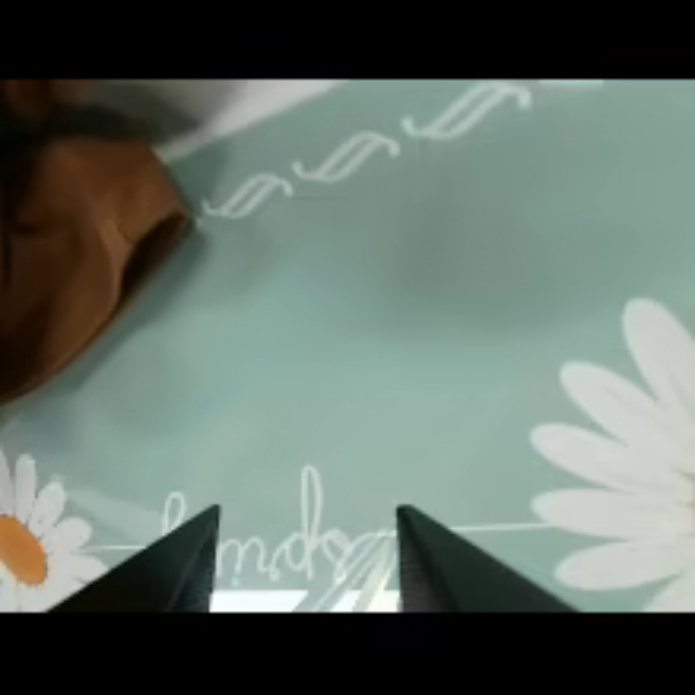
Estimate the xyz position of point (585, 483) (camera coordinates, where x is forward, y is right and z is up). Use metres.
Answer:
(0.209, 0.067, -0.039)

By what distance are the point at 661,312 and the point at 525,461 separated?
5.7 centimetres

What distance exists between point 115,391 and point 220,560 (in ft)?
0.259

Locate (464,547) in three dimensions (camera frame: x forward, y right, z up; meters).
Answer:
(0.164, 0.026, -0.045)

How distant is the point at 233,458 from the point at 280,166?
0.353ft

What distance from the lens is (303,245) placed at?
8.93 inches

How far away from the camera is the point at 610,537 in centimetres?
20.9

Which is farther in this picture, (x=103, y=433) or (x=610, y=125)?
(x=103, y=433)

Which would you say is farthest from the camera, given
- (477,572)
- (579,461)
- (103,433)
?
(103,433)

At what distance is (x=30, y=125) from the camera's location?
0.246 meters

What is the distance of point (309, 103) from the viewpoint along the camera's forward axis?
21.3 centimetres

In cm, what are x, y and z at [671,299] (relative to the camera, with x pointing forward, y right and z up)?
(18.6, 8.0, 1.2)

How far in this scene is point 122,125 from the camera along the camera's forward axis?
241mm

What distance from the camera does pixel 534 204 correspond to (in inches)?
7.64

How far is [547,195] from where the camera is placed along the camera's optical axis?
19.2 cm

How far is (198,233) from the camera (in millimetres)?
243

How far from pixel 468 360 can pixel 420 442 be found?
0.106 ft

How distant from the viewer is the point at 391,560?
0.246 metres

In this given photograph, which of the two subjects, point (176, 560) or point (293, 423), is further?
point (293, 423)

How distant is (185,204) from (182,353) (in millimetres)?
54

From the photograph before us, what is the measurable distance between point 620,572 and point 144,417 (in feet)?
0.578

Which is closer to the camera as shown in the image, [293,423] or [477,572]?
[477,572]

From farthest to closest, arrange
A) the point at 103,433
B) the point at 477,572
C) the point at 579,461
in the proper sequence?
the point at 103,433, the point at 579,461, the point at 477,572
